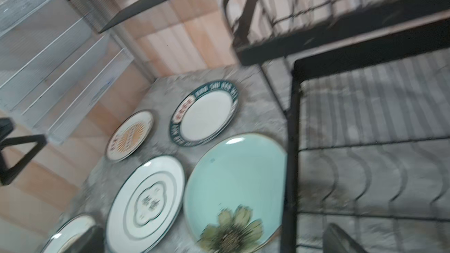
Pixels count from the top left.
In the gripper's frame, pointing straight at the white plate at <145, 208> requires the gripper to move down.
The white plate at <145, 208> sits 48 cm from the camera.
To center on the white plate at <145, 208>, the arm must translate left.
